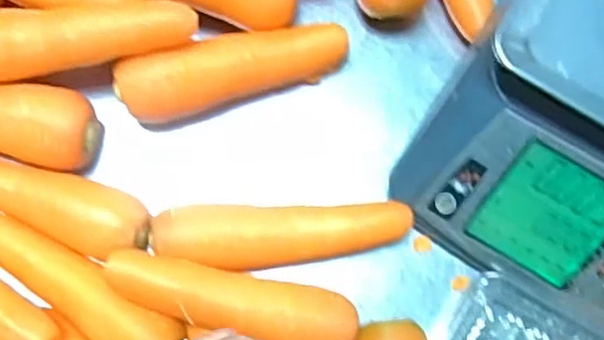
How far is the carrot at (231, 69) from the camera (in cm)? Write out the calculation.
Opposite edges: (120, 100), (348, 37)
Actual size ≈ 18.6 cm
Size in the image = √((348 − 120)² + (100 − 37)²) = 237 px
Focal length ≈ 660 px
Depth = focal length × actual size / size in the image = 660 × 18.6 / 237 = 51.8 cm
